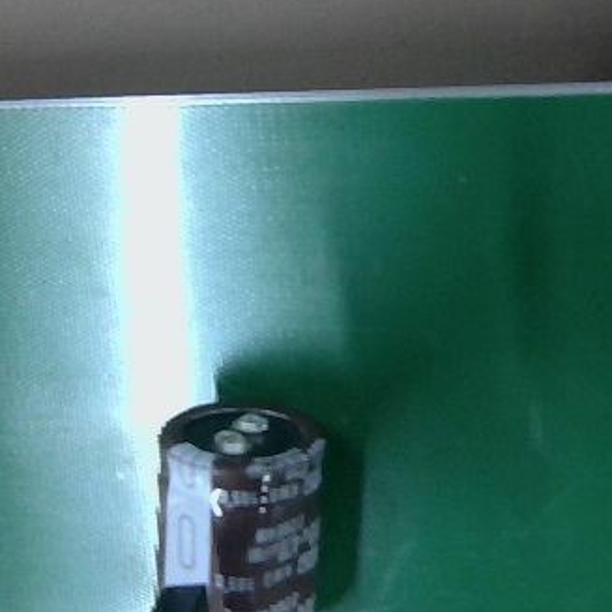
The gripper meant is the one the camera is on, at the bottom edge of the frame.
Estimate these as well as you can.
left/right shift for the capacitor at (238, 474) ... 36 millimeters left
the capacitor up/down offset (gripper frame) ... 27 millimeters up
